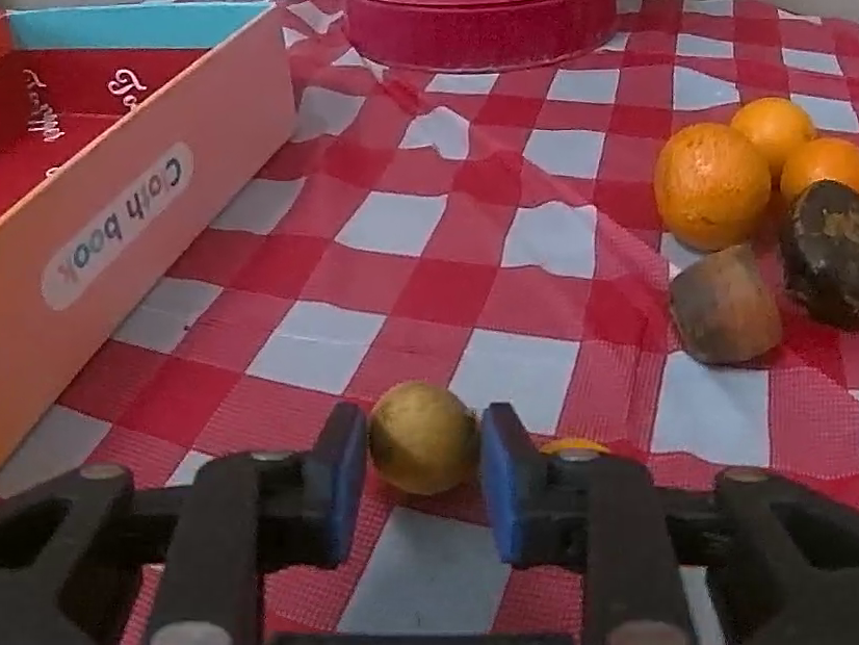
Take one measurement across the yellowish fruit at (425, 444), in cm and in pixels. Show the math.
Actual span ≈ 2.2 cm
Endpoints: (425, 382), (425, 497)
Apparent span = 497 − 382 = 115 px
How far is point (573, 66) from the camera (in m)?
0.357
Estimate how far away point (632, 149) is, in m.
0.287
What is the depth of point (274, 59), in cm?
29.3
